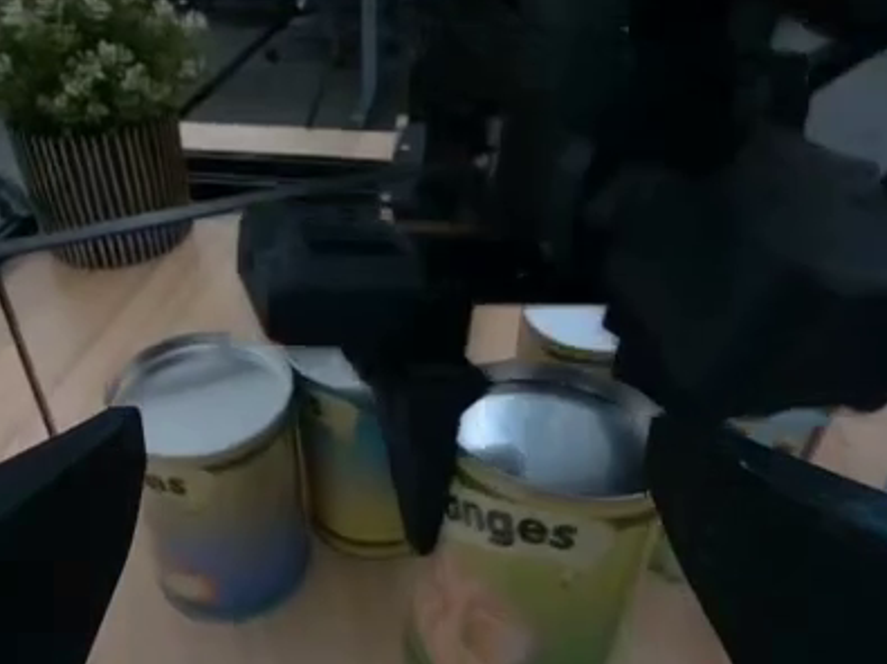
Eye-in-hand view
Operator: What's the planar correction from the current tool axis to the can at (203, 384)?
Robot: left: 6.3 centimeters; down: 5.7 centimeters
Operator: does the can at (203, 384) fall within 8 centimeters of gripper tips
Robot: nope
